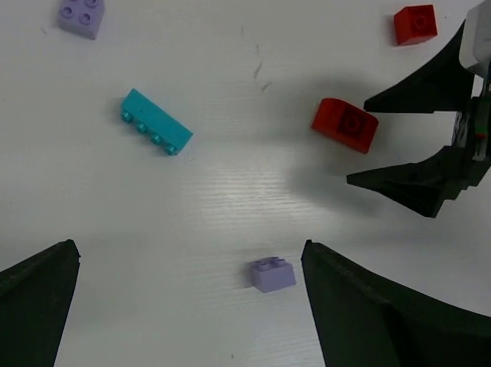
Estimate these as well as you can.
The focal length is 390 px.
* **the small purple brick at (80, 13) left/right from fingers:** left by 10 centimetres
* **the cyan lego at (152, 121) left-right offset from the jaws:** left by 4 centimetres
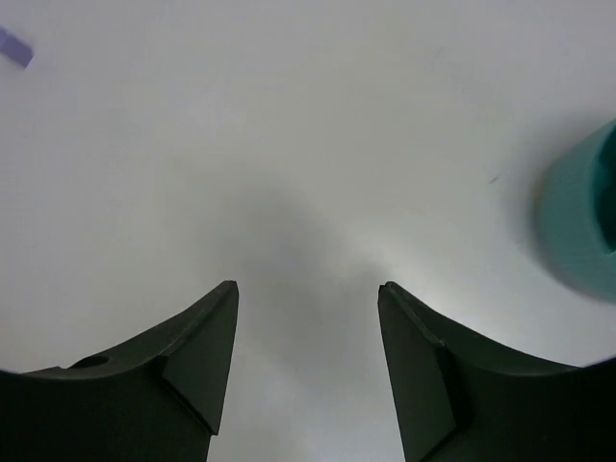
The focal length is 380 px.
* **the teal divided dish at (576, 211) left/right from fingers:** right by 18 centimetres
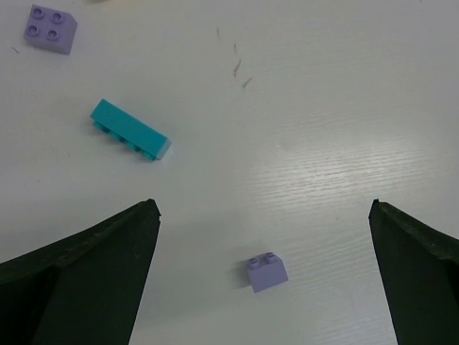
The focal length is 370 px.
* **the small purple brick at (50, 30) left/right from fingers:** left by 19 centimetres
